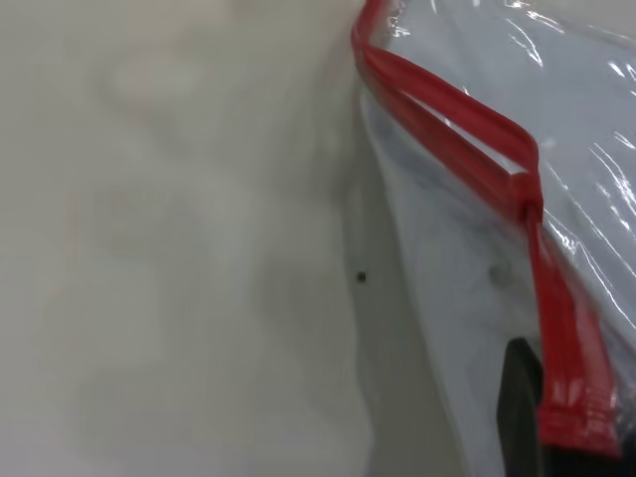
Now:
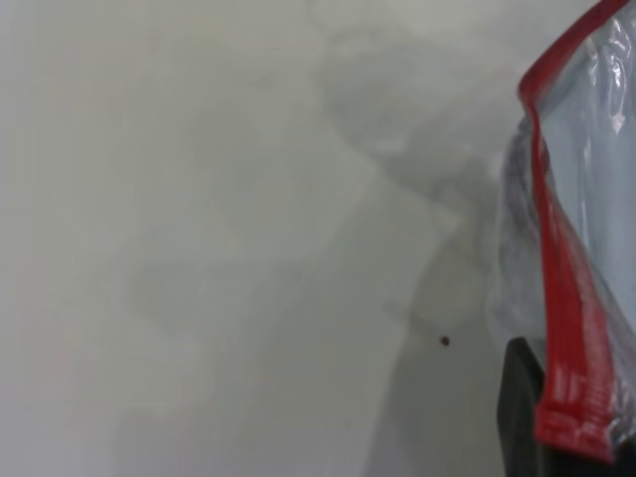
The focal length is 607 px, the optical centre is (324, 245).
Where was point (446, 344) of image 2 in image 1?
[363, 280]
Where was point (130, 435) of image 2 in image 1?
[17, 442]
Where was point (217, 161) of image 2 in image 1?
[79, 103]
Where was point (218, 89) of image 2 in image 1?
[70, 15]
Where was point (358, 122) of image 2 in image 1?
[242, 35]
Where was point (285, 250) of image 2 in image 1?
[173, 200]
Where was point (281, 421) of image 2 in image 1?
[189, 397]
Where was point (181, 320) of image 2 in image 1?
[59, 300]
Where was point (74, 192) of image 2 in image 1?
out of view
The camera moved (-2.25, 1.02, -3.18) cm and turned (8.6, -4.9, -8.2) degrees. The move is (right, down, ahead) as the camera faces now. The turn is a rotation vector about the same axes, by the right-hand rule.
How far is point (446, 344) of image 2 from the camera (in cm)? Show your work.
Same point in image 1: (363, 280)
Lens distortion: small
With the camera's turn undone = (363, 280) rotated by (-8.6, 4.9, 8.2) degrees = (405, 383)
Parallax in x = 405 - 446 = -41 px
Pixels from centre = 405 - 324 = 81 px
Depth = (focal length * move right - pixels from centre * move ahead) / parallax = (607 * (-2.25) - 81 * (-3.18)) / (-41) = (-1365.75 - (-257.58)) / (-41) = -1108.17 / (-41) = 27.0 cm
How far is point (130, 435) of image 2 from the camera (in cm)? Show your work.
Same point in image 1: (17, 442)
Lens distortion: small
With the camera's turn undone = (17, 442) rotated by (-8.6, 4.9, 8.2) degrees = (33, 493)
Parallax in x = 33 - 130 = -97 px
Pixels from centre = 33 - 324 = -291 px
Depth = (focal length * move right - pixels from centre * move ahead) / parallax = (607 * (-2.25) - (-291) * (-3.18)) / (-97) = (-1365.75 - 925.38) / (-97) = -2291.13 / (-97) = 23.6 cm
